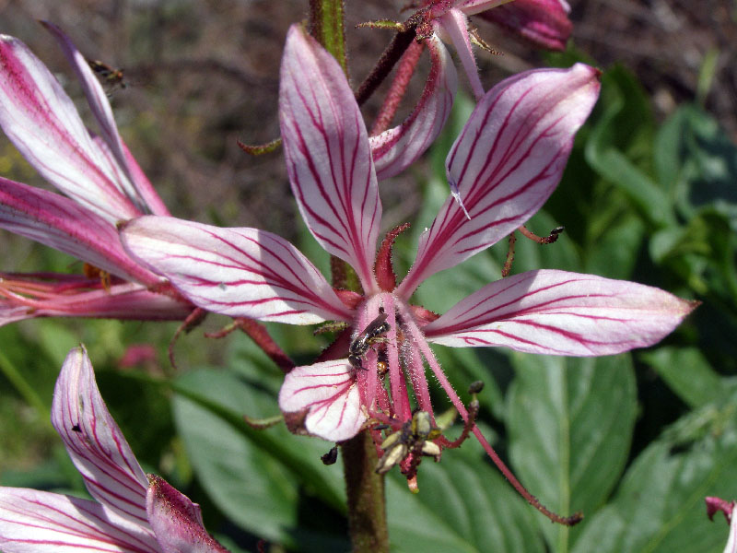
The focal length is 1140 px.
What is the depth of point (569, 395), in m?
0.157
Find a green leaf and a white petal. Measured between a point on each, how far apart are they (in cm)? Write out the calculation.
Green leaf: at (254, 458), depth ≈ 16.3 cm
White petal: at (234, 271), depth ≈ 10.2 cm
Difference across the image ≈ 2.7 cm
Depth difference = 16.3 − 10.2 = 6.1 cm
Straight-line distance = √(difference across the image² + depth difference²) = √(2.7² + 6.1²) = 6.7 cm
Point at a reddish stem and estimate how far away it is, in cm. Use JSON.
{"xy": [397, 88], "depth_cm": 11.6}
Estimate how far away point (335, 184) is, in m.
0.105
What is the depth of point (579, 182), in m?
0.184
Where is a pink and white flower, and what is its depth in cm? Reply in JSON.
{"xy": [348, 229], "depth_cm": 11.0}
